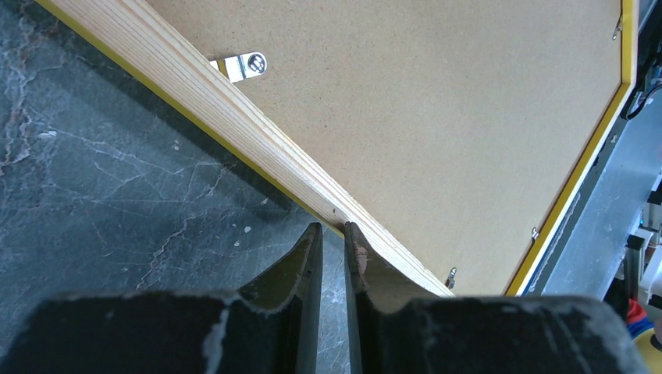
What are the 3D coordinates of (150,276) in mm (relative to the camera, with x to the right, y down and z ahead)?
(-68, 32, 122)

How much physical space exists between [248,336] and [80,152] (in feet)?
0.312

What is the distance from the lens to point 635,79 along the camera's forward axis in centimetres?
37.5

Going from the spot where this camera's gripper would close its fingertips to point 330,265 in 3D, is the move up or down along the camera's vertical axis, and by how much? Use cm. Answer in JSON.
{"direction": "down", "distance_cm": 2.2}

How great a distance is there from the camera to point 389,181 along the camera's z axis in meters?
0.178

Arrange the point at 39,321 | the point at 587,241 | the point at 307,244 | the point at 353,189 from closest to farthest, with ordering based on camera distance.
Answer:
the point at 39,321
the point at 307,244
the point at 353,189
the point at 587,241

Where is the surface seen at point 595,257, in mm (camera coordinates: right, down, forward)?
(439, 118, 566)

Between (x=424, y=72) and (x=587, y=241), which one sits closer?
(x=424, y=72)

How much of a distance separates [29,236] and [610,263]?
34.25 inches

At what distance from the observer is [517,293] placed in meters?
0.320

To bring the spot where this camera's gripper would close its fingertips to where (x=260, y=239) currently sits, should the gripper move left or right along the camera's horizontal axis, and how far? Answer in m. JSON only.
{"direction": "left", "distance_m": 0.031}

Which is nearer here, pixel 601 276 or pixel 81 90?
pixel 81 90

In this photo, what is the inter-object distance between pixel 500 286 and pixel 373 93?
0.817ft

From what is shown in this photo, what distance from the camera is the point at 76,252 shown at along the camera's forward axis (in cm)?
10.6

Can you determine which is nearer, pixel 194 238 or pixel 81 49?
pixel 81 49

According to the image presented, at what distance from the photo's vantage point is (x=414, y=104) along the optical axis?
0.173m

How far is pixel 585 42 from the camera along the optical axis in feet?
0.921

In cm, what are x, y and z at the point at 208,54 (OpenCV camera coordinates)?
(-4.0, -4.2, 10.6)

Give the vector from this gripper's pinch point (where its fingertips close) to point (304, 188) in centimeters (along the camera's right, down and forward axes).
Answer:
(-1.1, -1.8, -1.8)

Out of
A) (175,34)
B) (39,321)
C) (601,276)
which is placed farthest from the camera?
(601,276)

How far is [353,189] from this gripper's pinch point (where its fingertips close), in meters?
0.025

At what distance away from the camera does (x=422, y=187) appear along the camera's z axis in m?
0.198

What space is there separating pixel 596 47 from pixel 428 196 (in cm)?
24.0

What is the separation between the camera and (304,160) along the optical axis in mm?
130

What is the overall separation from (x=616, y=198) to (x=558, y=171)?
0.321 m

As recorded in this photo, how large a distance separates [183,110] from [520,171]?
259mm

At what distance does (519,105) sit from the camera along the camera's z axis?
0.792ft
